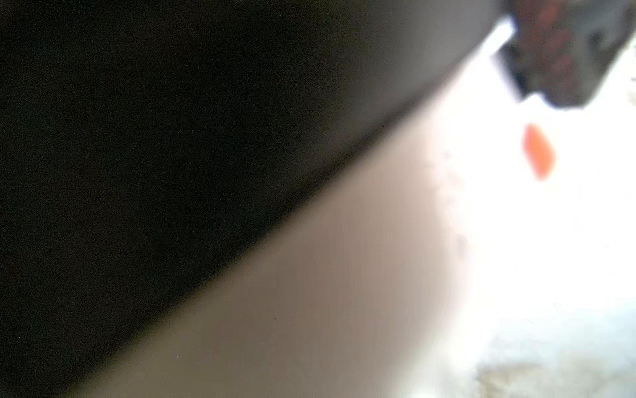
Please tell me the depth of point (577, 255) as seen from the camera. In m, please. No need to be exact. 0.10 metres, roughly.
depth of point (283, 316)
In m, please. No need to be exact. 0.10 metres from the camera.
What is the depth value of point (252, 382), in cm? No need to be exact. Close to 10 centimetres.
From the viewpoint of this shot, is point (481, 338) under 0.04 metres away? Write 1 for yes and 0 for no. 0
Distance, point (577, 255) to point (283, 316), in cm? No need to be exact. Best guess: 13 centimetres.
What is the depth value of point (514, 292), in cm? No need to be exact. It's roughly 10 centimetres from the lens.
